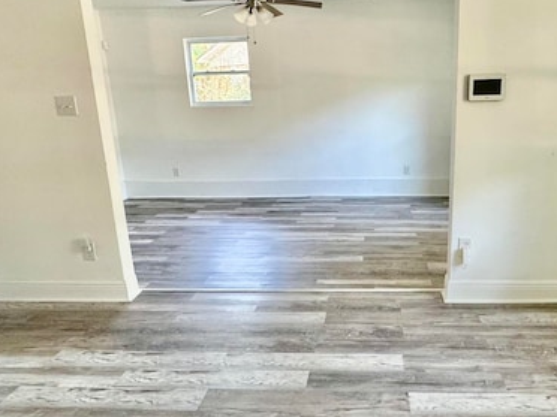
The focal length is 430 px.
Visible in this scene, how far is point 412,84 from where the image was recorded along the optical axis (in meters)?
5.48

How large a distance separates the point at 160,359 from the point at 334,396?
1.00m

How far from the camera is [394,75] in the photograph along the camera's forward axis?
217 inches

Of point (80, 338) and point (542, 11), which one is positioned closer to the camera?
point (542, 11)

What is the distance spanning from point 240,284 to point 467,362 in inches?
69.2

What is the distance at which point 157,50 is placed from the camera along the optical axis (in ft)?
20.3

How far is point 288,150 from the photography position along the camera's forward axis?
6.05 m

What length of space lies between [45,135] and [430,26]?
4471 millimetres

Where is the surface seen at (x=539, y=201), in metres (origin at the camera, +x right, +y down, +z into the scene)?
(1.63, -0.05, 2.45)

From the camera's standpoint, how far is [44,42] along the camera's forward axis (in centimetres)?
288

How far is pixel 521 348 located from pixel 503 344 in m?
0.09

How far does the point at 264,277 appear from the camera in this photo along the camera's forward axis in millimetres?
3424

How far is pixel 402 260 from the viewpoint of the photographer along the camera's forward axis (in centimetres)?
350

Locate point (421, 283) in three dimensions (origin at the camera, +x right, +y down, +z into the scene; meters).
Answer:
(1.06, 0.55, 3.04)

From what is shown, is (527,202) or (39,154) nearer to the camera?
(527,202)

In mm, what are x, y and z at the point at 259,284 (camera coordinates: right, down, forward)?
(-113, 569, 3286)

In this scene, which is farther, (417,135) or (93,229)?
(417,135)

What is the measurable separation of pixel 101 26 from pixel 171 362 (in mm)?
5323

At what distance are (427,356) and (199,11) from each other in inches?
208

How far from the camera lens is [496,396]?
182 centimetres

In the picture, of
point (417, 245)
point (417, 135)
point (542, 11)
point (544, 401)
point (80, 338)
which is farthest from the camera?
point (417, 135)

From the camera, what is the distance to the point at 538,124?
2.35m

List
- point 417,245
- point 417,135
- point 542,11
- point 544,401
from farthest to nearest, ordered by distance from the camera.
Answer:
point 417,135
point 417,245
point 542,11
point 544,401
